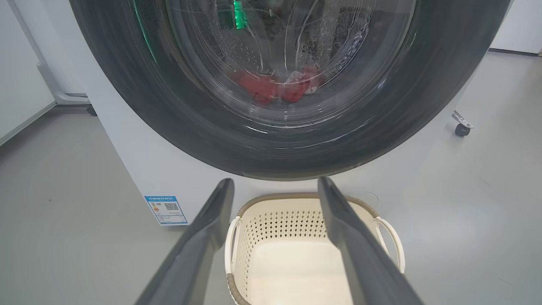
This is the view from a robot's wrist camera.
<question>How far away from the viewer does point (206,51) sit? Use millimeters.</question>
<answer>Close to 317 millimeters.</answer>
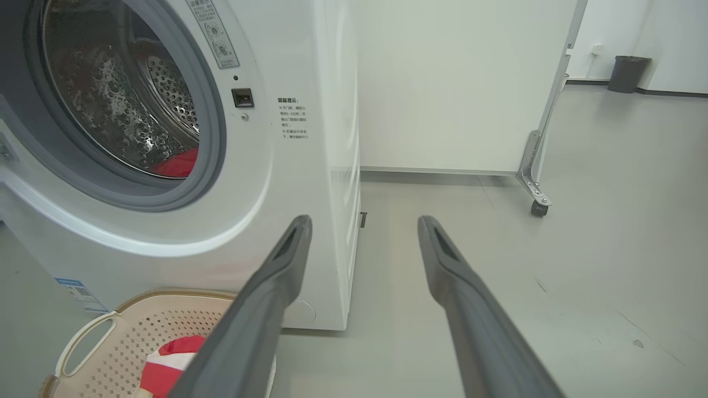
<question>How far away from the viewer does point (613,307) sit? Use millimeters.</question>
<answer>Close to 601 millimeters.</answer>
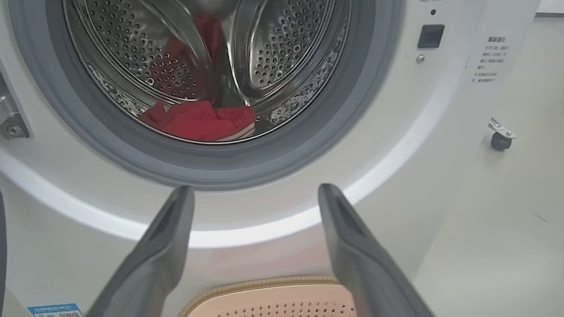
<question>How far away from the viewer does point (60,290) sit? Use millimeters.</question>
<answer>Close to 380 millimeters.</answer>
